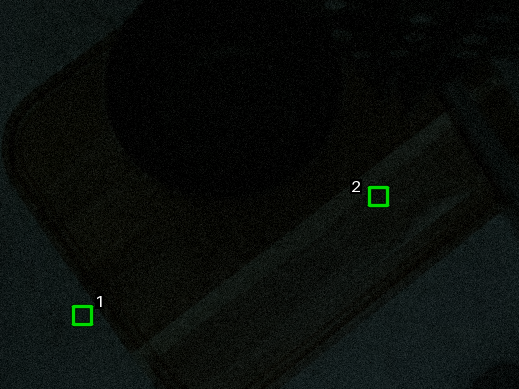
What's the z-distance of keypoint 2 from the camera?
17.3 inches
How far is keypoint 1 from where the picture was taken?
18.2 inches
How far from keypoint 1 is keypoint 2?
10.1 inches
